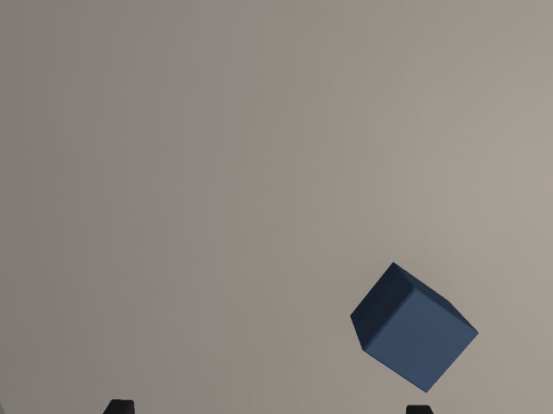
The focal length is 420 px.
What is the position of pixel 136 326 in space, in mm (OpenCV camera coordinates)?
(-85, 73, 257)

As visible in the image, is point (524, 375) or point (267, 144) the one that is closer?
point (267, 144)

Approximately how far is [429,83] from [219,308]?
17.5cm

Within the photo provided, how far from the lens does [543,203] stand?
0.785 feet

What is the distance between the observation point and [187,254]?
0.25 metres

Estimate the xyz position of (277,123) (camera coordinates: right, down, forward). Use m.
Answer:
(0.001, -0.046, 0.232)

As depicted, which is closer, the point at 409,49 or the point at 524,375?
the point at 409,49

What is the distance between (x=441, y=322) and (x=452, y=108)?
0.373 ft

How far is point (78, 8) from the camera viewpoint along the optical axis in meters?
0.22

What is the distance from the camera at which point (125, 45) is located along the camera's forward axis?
22.5 centimetres

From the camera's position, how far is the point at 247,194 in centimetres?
24.0

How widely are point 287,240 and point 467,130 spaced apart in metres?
0.12

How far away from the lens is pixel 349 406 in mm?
266

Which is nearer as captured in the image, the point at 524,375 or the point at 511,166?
the point at 511,166

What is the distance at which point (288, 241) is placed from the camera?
0.805 feet

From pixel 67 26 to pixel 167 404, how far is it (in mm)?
229

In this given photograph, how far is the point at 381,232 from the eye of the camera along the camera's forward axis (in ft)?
0.80

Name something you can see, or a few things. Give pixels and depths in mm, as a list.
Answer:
- cube (410, 328): 210 mm
